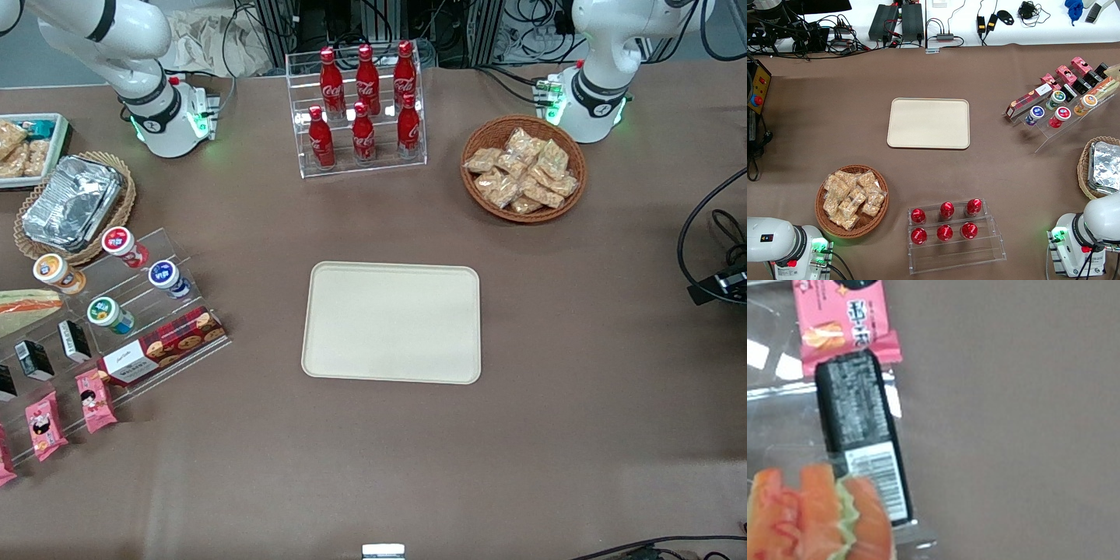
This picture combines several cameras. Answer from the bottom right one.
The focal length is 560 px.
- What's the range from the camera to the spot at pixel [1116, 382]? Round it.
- 41 centimeters
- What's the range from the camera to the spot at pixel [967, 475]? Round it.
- 38 centimeters
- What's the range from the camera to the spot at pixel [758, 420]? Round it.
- 36 centimeters
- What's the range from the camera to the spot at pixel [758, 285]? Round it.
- 37 centimeters
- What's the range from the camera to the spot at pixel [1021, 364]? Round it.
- 40 centimeters
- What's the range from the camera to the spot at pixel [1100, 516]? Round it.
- 39 centimeters
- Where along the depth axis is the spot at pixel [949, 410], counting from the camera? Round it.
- 38 centimeters
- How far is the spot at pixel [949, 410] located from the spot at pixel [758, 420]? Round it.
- 13 centimeters
